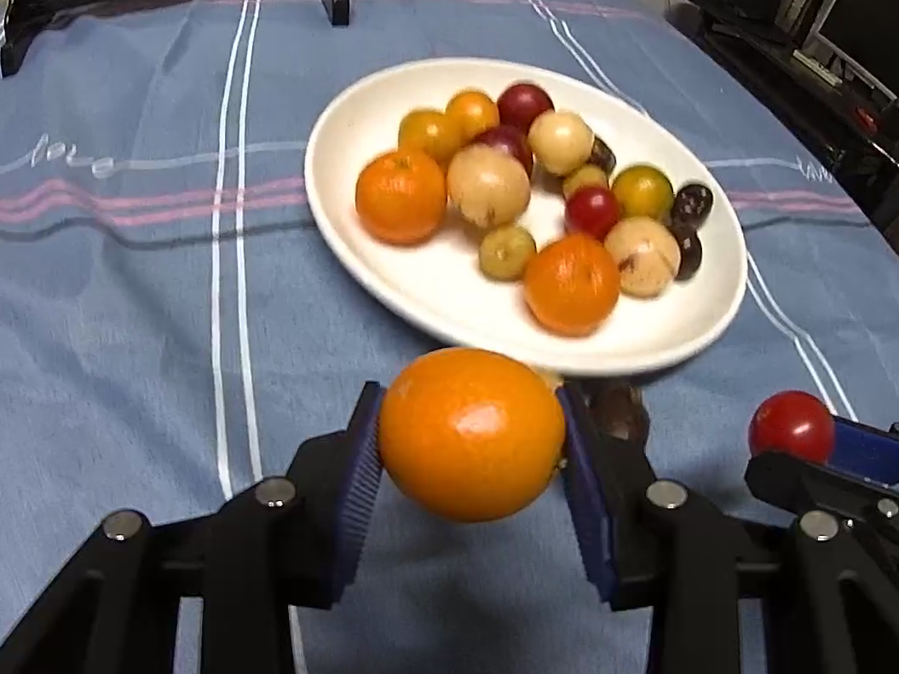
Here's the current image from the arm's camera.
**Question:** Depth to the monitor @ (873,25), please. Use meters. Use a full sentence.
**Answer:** In this image, the depth of the monitor @ (873,25) is roughly 1.028 m.

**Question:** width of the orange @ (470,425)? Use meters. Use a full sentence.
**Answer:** The orange @ (470,425) measures 0.039 m across.

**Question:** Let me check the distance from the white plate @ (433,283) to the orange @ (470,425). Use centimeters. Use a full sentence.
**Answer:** The estimated distance from the orange @ (470,425) to the white plate @ (433,283) is 15.6 cm.

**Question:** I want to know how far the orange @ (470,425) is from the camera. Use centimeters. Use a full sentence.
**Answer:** From the viewpoint of this photo, the orange @ (470,425) is 9.8 cm away.

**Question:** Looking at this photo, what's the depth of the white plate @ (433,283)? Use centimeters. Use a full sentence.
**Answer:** The camera sees the white plate @ (433,283) at a depth of 25.1 cm.

